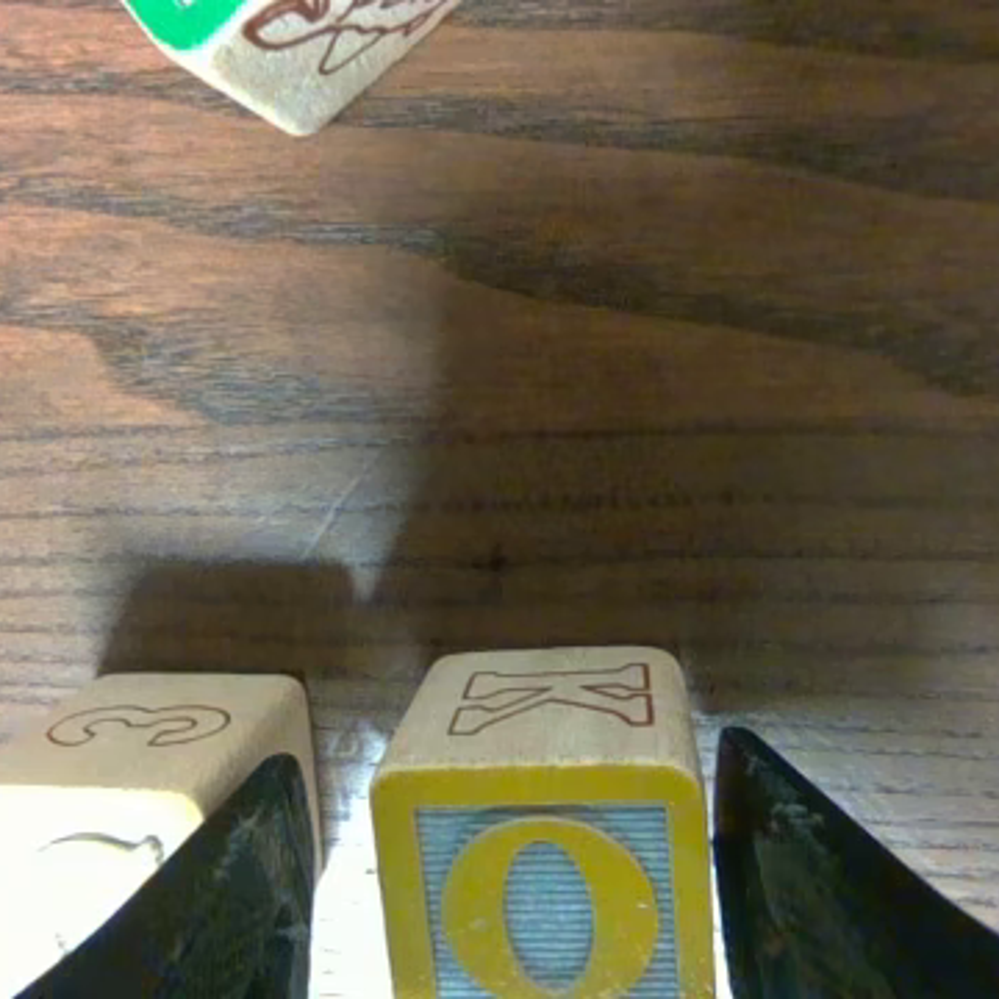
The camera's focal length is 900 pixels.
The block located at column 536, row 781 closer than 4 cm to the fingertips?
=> yes
